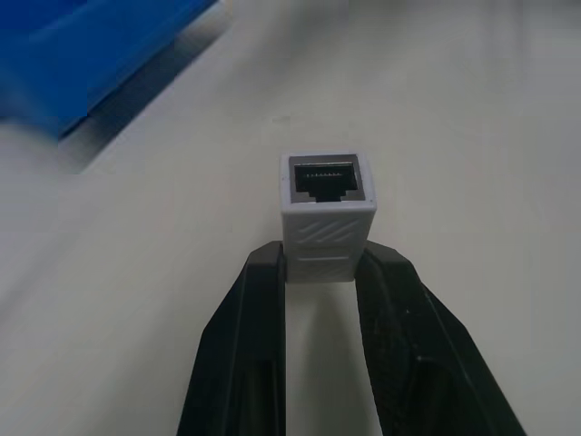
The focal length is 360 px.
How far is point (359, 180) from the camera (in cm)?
8.1
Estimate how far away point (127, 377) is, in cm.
10.5
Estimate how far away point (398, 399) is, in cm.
6.4
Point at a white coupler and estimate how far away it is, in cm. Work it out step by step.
Pixel: (326, 212)
Edge pixels: (282, 218), (374, 215)
Apparent span = √((374 − 282)² + (218 − 215)²) = 92 px
Physical span ≈ 2.0 cm
Distance from the camera = focal length × physical span ÷ apparent span = 360 × 2.0 ÷ 92 = 7.8 cm
